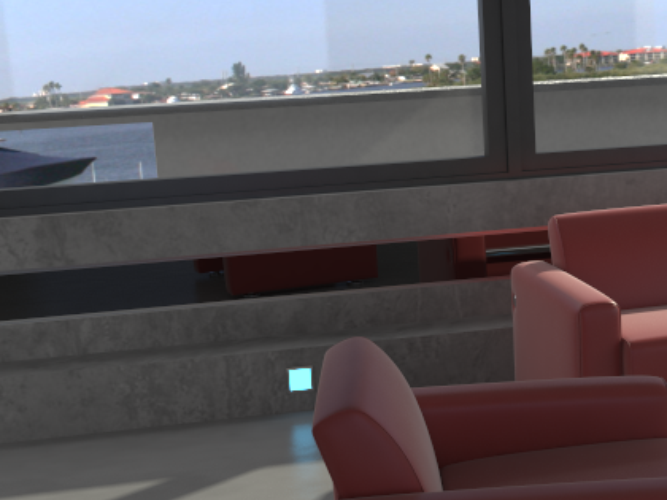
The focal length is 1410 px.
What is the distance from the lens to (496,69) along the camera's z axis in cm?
695

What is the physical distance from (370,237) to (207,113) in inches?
38.3

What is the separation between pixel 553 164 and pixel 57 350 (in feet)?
8.43

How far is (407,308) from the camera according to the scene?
696cm

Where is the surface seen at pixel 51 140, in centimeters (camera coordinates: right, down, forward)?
(-130, -50, 677)

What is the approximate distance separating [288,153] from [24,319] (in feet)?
4.79

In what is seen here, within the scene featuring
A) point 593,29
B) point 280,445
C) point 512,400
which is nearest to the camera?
point 512,400

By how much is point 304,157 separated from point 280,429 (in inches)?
54.5

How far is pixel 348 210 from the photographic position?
6852mm

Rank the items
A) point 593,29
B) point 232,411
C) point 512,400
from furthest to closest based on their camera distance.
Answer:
1. point 593,29
2. point 232,411
3. point 512,400

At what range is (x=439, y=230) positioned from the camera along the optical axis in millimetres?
6929

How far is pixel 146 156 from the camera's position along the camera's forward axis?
22.4 ft

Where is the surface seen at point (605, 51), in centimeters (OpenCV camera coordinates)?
(137, -100, 706)

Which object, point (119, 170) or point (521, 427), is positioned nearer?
point (521, 427)

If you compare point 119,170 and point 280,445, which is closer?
point 280,445

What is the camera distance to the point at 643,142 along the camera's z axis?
7162 mm

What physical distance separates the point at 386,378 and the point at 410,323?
3226 mm

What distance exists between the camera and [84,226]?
6696 mm

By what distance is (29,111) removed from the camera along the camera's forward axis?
265 inches

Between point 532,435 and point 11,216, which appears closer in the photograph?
point 532,435

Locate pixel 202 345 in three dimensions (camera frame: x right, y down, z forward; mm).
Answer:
(-617, 456, 6797)

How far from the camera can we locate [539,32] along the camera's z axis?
7.00 meters

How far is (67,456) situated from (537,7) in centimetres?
311
